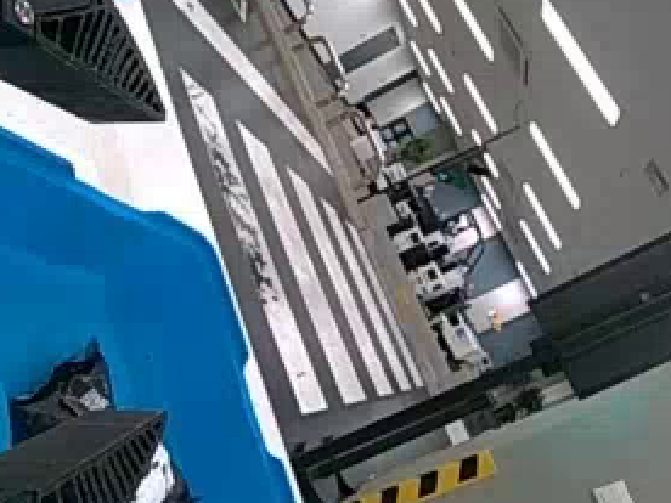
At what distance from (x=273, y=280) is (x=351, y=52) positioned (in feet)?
22.163

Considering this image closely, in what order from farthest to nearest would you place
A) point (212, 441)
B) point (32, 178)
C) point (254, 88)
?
1. point (254, 88)
2. point (212, 441)
3. point (32, 178)

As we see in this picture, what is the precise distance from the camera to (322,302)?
3984mm

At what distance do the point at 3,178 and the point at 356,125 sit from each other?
8719 millimetres

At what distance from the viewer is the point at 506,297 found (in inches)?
386.28

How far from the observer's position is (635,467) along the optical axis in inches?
80.00

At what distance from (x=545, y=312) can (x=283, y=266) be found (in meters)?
2.137

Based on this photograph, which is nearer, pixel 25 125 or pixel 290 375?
pixel 25 125

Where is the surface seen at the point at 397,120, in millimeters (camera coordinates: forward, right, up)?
(8969, 1058, 2226)

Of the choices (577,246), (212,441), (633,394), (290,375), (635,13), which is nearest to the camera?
(212,441)

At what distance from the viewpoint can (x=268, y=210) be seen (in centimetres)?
377.5

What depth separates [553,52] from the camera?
16.295 ft

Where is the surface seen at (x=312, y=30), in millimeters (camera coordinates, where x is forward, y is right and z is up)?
(8516, -362, 3540)

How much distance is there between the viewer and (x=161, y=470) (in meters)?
0.335

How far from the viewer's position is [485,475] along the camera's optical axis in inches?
86.83

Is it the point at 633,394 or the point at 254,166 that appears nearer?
the point at 633,394

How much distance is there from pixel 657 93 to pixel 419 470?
3001 mm

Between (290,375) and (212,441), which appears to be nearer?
(212,441)

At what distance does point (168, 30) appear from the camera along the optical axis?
11.697 ft

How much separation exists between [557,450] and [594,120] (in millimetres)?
3624

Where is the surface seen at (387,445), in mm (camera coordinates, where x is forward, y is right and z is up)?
(2374, 239, -886)

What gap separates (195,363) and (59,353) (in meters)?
0.107

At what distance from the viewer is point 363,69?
29.271ft
